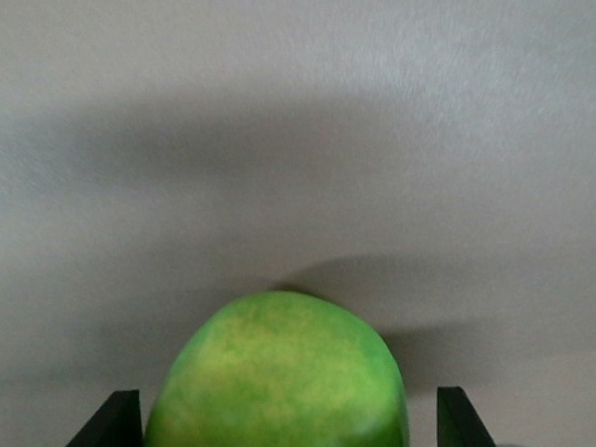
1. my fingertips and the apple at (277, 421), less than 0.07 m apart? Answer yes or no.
Yes.
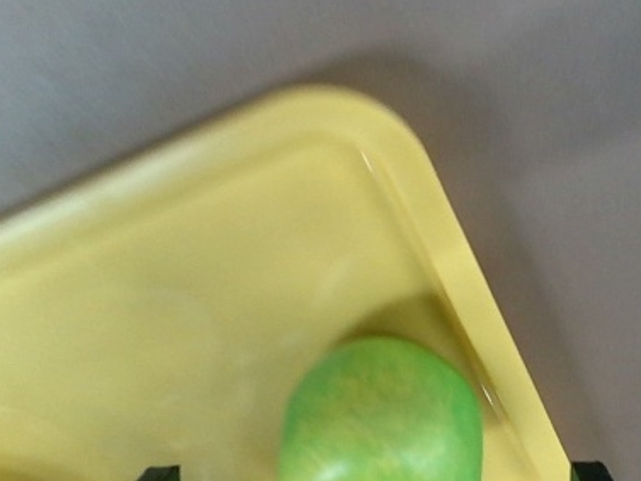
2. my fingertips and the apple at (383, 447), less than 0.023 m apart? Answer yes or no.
No.
